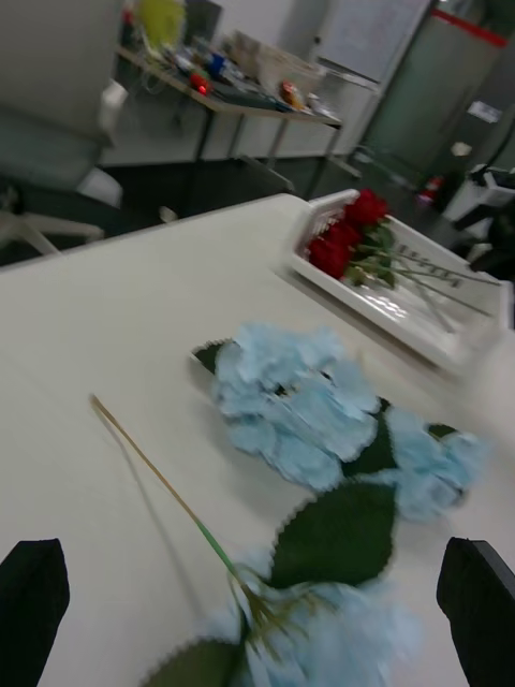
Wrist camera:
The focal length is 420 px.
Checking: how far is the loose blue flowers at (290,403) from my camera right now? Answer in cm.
I'd say 37.5 cm.
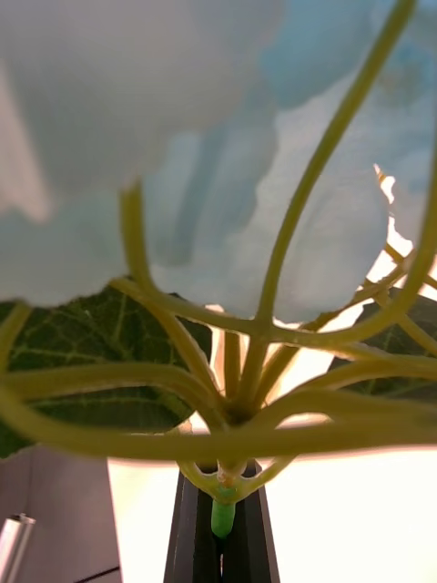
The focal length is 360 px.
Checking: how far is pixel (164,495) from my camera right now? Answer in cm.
I'd say 48.7 cm.
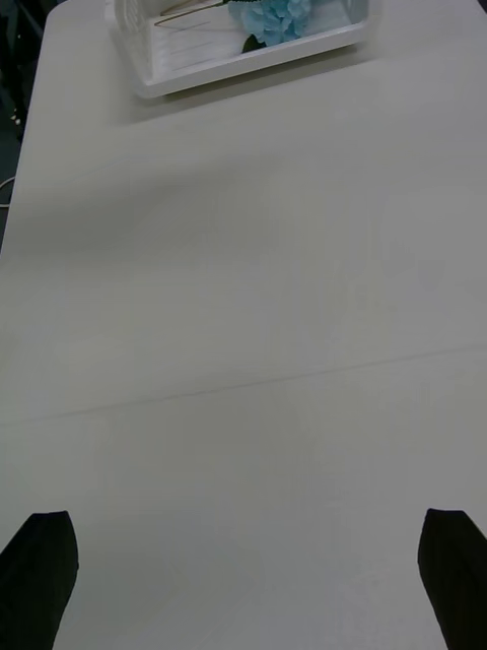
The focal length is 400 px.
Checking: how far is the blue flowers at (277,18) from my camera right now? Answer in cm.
I'd say 55.5 cm.
